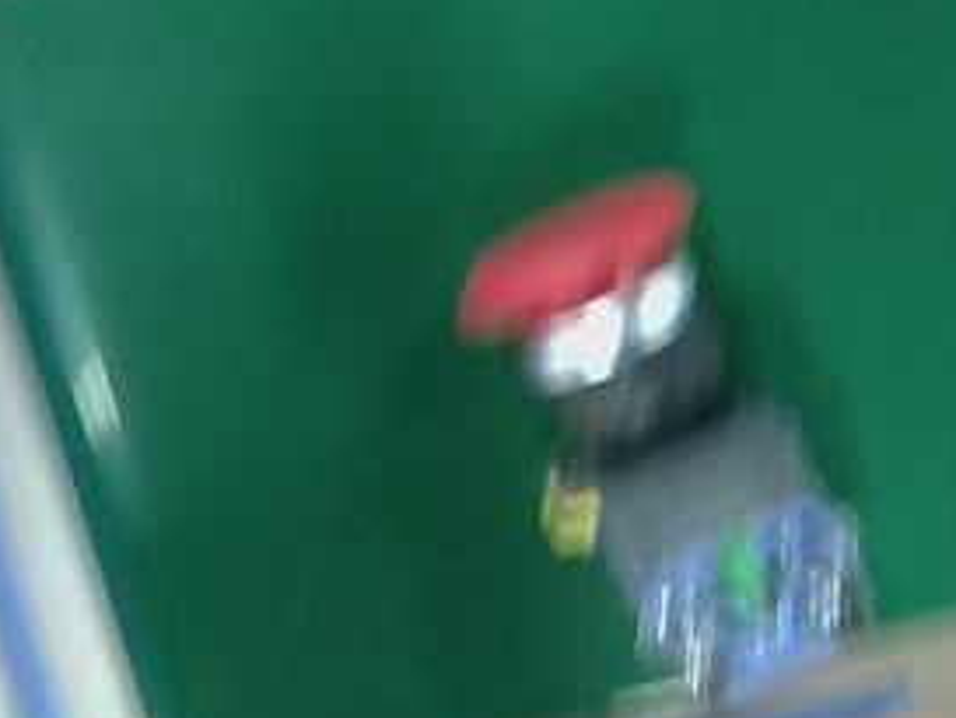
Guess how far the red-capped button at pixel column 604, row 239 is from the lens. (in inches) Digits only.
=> 11.4
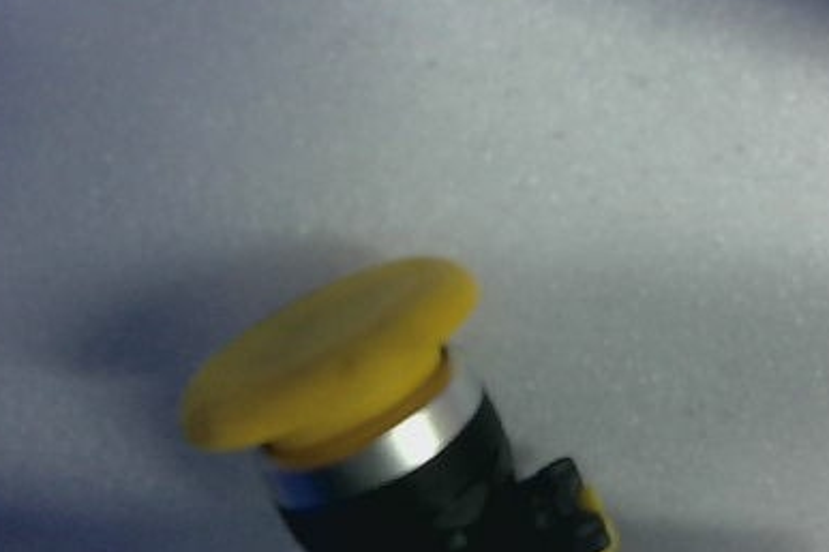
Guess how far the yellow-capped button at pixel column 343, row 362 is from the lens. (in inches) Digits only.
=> 4.5
